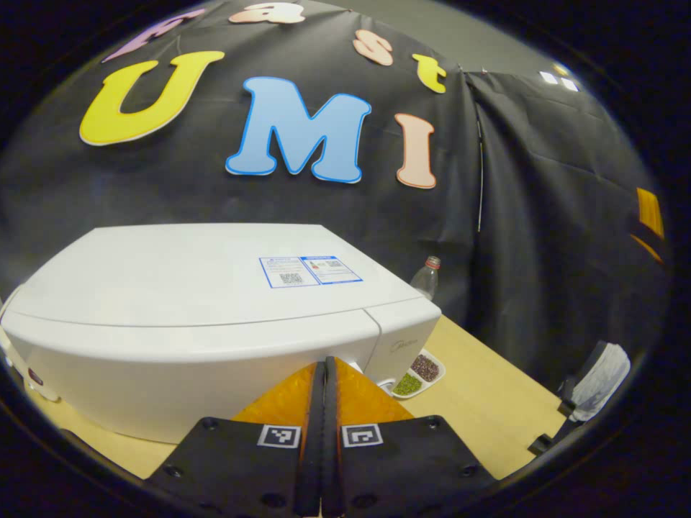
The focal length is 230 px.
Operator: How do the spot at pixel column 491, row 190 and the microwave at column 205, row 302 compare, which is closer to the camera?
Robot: the microwave at column 205, row 302
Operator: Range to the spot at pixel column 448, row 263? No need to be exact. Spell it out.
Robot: eighty-four centimetres
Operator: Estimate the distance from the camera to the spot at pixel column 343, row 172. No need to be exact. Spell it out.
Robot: fifty-seven centimetres
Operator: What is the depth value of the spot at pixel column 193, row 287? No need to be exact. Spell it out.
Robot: fifteen centimetres
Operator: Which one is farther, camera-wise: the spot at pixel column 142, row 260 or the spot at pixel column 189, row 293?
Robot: the spot at pixel column 142, row 260
